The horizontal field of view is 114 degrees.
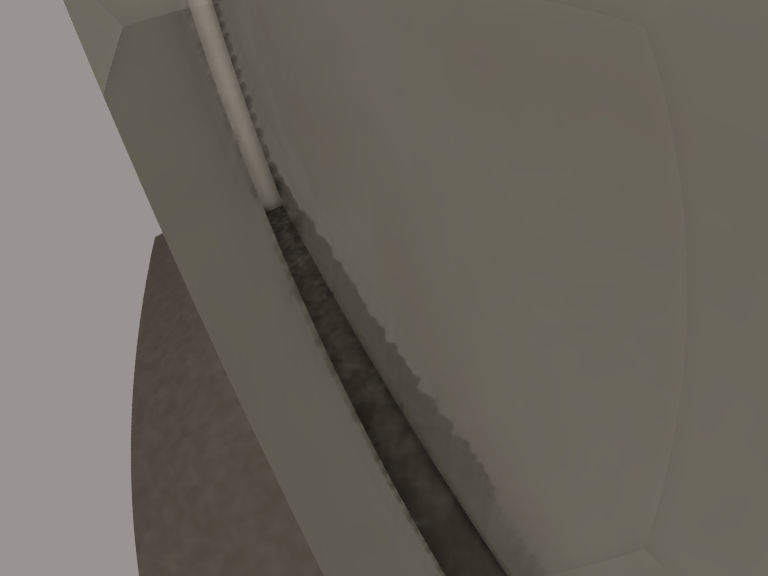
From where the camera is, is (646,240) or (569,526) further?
(569,526)

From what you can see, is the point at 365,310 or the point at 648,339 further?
the point at 365,310

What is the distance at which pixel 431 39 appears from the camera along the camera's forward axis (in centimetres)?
14.8

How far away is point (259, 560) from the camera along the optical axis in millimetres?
661

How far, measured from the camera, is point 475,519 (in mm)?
606

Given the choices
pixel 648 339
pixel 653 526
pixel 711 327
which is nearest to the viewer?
pixel 711 327

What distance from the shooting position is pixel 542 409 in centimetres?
20.7

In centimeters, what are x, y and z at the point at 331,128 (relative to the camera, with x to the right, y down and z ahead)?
(-5.5, -16.6, 37.6)

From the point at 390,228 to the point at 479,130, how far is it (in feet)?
0.63

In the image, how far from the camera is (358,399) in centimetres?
95.2

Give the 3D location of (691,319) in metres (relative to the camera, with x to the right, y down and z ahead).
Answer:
(0.091, 0.009, 0.089)

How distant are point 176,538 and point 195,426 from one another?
0.34 m

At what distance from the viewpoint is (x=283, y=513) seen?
745 millimetres

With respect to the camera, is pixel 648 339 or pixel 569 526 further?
pixel 569 526

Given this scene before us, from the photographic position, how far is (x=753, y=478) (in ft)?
0.24

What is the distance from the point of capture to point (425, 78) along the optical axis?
17.1 centimetres

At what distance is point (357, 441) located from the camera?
5.25 inches

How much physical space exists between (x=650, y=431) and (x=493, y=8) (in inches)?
6.66

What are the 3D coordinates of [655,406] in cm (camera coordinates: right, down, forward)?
(10.1, 4.4, 11.5)

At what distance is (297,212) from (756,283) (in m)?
1.25

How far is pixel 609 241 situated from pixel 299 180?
2.578 feet

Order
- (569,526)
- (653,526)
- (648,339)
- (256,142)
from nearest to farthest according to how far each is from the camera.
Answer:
(648,339) → (653,526) → (569,526) → (256,142)

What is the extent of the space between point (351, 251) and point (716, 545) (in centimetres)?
55.0
